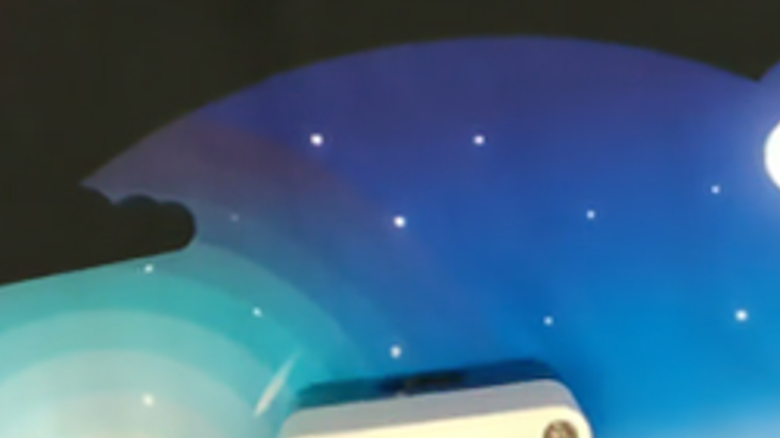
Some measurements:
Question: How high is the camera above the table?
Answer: around 36.2 cm

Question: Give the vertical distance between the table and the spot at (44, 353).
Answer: around 0.0 cm

